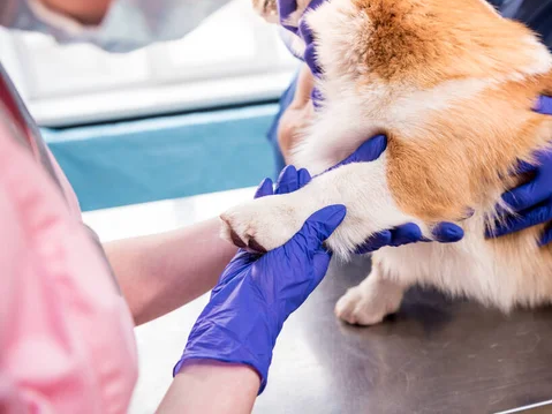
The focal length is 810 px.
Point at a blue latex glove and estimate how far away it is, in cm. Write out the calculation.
Position in the image: (263, 290)
Edges: (175, 373), (327, 207)
Size in pixels = √((327 − 175)² + (373 − 207)²) = 225 px
True size ≈ 19.0 cm
Depth = focal length × true size ÷ size in pixels = 810 × 19.0 ÷ 225 = 68.4 cm
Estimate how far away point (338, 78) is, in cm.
77.3
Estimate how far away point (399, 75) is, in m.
0.73
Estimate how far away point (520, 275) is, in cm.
83.1
